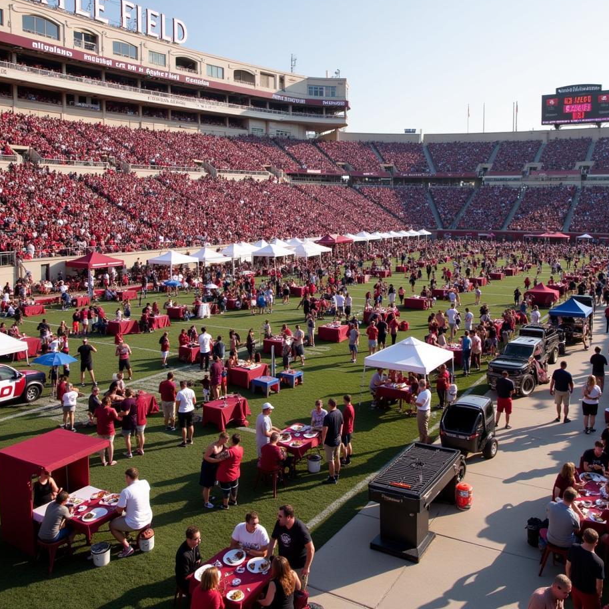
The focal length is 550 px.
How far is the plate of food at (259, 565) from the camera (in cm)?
683.2
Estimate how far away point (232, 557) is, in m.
6.957
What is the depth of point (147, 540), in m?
8.078
